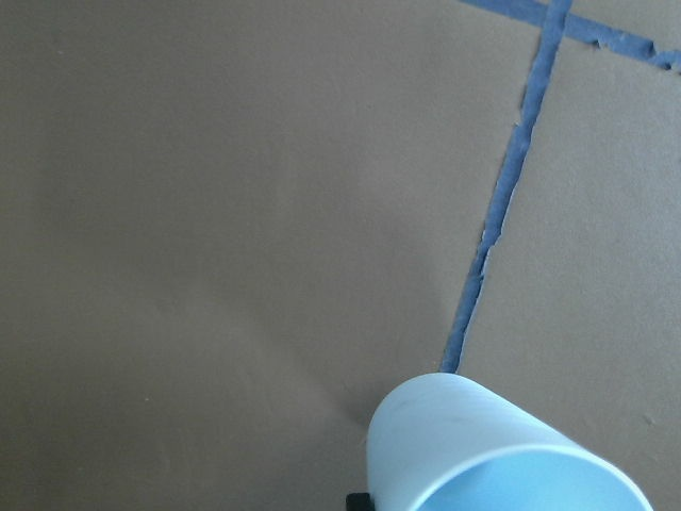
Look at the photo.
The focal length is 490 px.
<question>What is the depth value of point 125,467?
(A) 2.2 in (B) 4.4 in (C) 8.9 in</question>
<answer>(C) 8.9 in</answer>
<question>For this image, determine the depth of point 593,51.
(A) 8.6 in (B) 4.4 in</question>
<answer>(A) 8.6 in</answer>
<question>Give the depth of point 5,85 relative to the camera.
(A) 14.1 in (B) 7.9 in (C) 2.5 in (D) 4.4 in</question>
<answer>(B) 7.9 in</answer>
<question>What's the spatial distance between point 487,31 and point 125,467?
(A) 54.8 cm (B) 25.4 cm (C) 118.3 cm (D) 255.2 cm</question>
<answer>(B) 25.4 cm</answer>
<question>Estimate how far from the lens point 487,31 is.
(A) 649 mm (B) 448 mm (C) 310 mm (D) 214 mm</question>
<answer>(D) 214 mm</answer>
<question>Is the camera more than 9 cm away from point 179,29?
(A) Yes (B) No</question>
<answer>(A) Yes</answer>
